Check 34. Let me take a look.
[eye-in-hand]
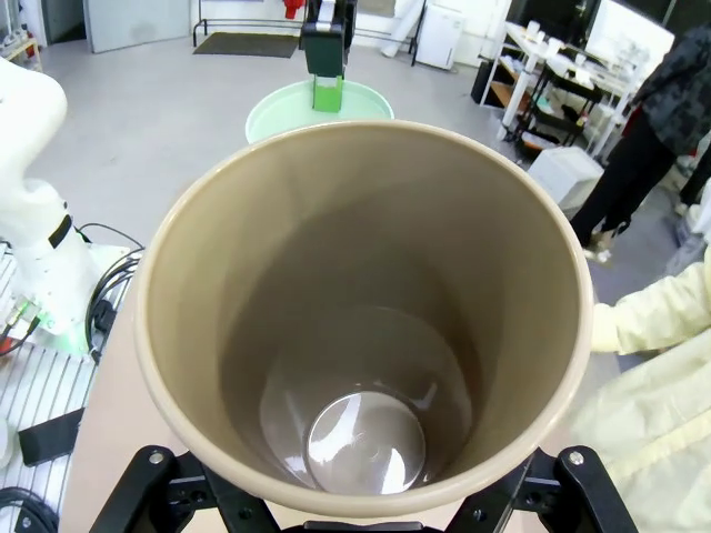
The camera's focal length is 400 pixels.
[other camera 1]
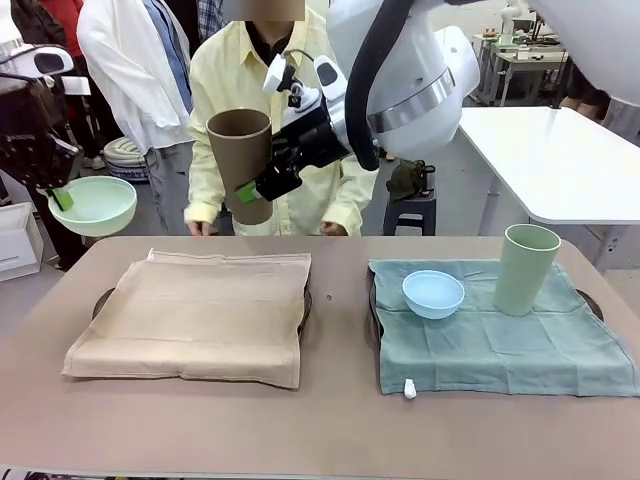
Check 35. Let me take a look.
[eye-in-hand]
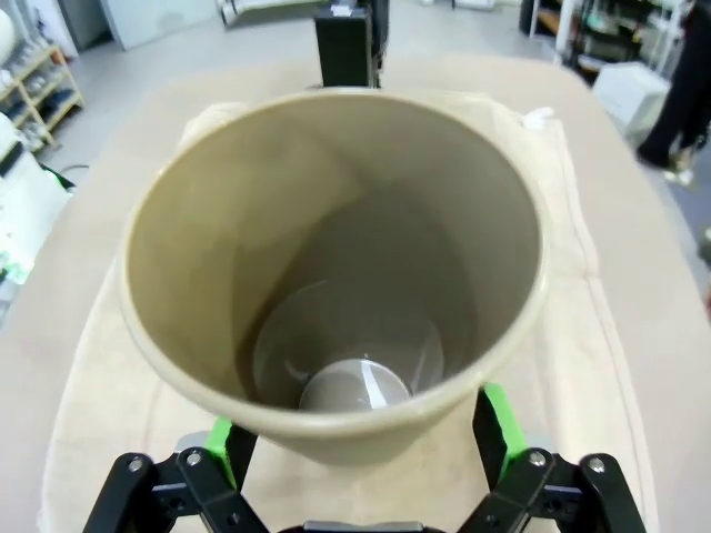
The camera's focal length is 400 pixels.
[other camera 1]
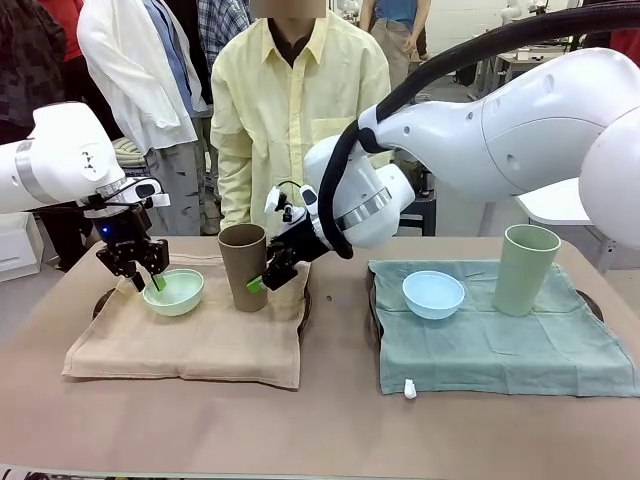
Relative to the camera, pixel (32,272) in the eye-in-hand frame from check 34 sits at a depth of 0.48 metres.
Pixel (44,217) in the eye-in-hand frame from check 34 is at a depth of 0.44 metres.
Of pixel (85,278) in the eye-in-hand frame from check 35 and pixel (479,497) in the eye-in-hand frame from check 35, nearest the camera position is pixel (479,497) in the eye-in-hand frame from check 35.
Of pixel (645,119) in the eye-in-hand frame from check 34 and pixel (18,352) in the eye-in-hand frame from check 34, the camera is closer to pixel (18,352) in the eye-in-hand frame from check 34.
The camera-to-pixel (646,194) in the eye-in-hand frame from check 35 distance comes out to 0.29 metres.
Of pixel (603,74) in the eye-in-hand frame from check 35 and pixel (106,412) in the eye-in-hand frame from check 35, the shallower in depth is pixel (106,412) in the eye-in-hand frame from check 35.
